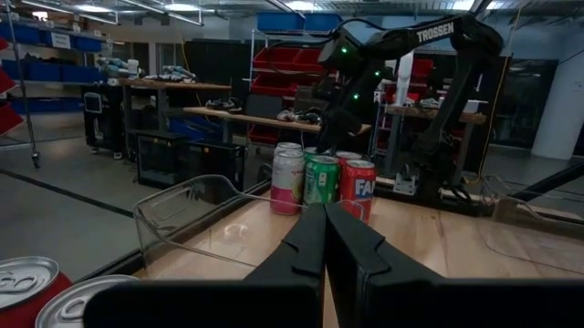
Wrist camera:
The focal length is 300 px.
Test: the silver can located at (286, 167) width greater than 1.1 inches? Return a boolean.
True
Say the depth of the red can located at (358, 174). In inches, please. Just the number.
20.8
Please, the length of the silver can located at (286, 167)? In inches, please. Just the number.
4.9
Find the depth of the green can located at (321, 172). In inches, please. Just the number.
21.4
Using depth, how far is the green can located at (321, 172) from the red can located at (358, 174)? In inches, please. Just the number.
2.6
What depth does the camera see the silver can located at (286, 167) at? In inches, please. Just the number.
22.1
